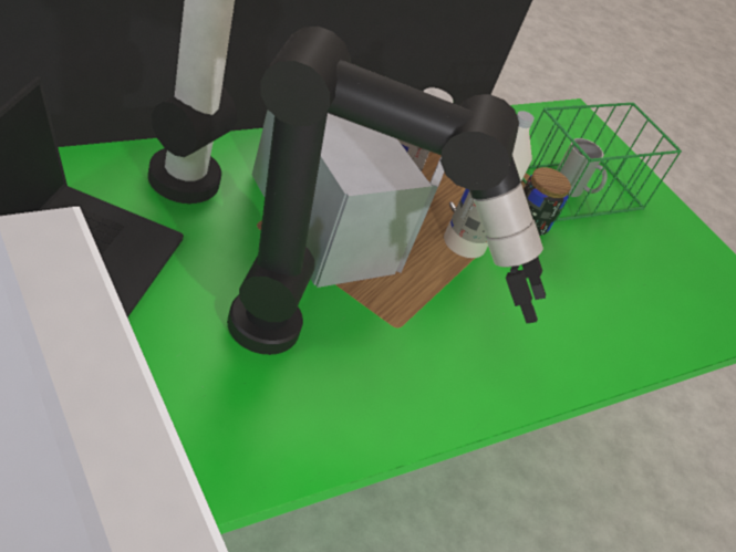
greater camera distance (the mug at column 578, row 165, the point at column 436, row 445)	The mug at column 578, row 165.
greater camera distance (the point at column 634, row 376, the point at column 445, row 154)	The point at column 634, row 376.
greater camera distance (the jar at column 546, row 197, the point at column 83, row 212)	The jar at column 546, row 197.
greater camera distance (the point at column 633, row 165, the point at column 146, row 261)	The point at column 633, row 165.
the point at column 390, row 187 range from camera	4.9ft.
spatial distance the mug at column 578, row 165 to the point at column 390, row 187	2.1ft.
